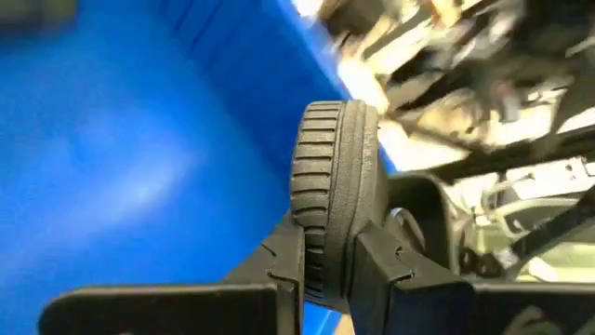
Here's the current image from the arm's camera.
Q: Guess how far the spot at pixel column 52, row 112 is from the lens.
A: ~13.2 in
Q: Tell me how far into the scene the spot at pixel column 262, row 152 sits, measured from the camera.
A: ~19.7 in
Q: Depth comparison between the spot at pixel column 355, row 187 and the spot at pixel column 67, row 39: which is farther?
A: The spot at pixel column 67, row 39
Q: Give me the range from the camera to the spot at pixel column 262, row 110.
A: ~17.7 in
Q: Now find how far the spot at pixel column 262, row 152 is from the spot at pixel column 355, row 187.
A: ~16.5 in
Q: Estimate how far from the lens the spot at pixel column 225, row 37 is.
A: ~16.1 in
